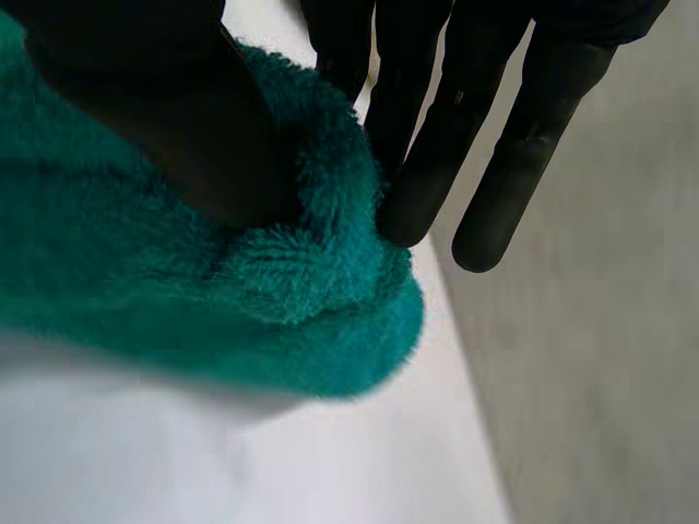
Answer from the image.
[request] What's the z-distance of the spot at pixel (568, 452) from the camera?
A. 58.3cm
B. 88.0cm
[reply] A.
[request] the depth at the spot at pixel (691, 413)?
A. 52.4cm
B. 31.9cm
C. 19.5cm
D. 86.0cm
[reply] A.
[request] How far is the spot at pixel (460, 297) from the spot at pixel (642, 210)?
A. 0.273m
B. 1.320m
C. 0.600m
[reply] A.
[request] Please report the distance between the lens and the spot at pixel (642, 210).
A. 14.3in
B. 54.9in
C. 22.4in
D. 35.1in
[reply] C.
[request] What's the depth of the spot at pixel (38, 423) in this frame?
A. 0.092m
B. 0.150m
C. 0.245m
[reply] B.
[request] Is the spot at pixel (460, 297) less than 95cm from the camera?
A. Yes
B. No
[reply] A.
